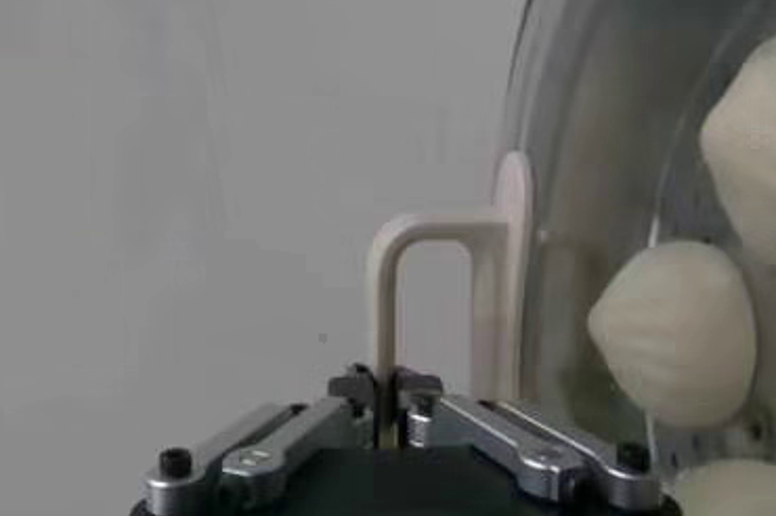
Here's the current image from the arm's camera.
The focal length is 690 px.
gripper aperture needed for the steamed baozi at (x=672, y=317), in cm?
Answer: Roughly 5.8 centimeters
